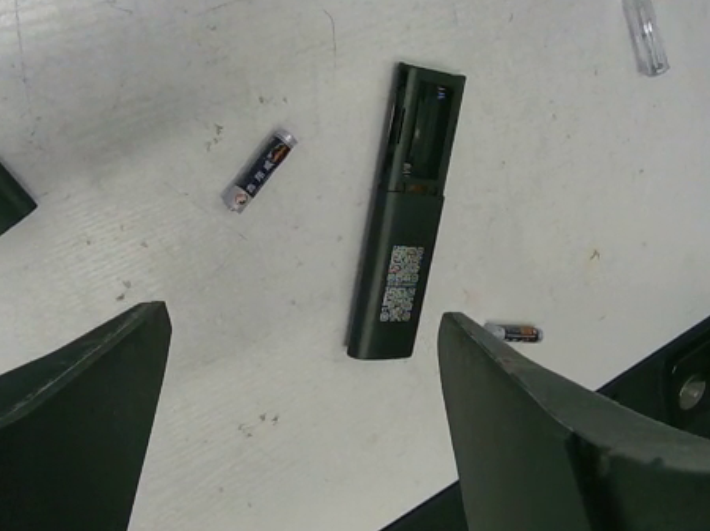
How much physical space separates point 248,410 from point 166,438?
43 millimetres

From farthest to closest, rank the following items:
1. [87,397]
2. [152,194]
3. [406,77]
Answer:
[406,77] → [152,194] → [87,397]

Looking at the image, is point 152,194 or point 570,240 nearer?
point 152,194

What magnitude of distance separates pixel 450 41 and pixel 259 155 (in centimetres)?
11.4

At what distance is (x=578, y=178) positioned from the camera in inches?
15.01

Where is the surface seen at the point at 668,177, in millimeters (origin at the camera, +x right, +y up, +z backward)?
(208, 59, -421)

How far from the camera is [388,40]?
0.964 feet

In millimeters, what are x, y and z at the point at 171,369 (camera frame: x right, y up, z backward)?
(-87, -49, -290)

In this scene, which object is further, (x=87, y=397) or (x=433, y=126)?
(x=433, y=126)

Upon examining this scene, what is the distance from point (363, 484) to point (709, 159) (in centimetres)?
32.0

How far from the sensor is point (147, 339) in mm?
133

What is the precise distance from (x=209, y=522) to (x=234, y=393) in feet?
0.25

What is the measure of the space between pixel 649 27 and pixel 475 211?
156mm

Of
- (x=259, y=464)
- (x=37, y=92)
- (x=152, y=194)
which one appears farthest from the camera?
(x=259, y=464)

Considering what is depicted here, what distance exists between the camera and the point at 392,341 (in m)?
0.33

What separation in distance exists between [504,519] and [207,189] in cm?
20.9

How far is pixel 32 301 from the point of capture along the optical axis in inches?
9.90

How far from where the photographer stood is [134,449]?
4.96 inches

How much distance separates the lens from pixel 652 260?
43.9 centimetres

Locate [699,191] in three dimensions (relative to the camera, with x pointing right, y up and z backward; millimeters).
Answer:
(240, 52, -441)

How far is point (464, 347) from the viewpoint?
12.6 cm

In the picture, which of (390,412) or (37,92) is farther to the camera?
(390,412)

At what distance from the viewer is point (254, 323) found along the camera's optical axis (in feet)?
1.00
